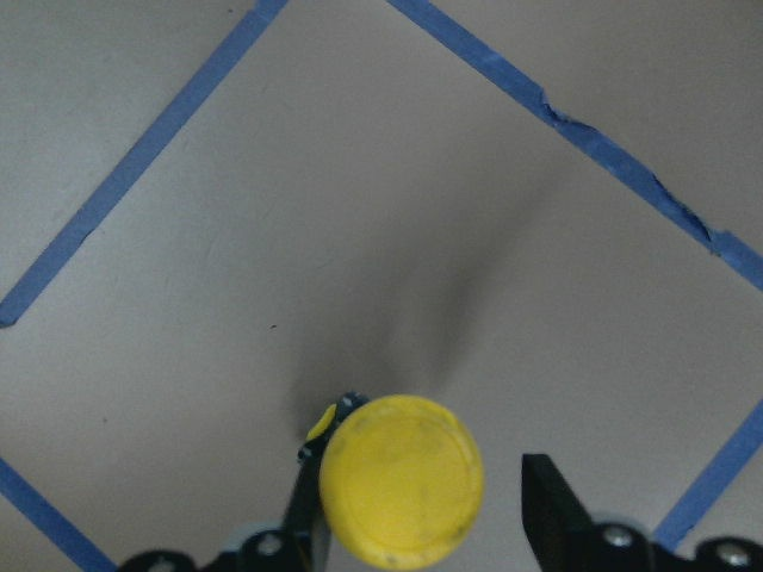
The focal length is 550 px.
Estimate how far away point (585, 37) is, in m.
0.210
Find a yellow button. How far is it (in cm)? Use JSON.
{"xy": [401, 467], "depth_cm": 13.4}
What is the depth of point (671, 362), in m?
0.200
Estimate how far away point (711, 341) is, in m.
0.200
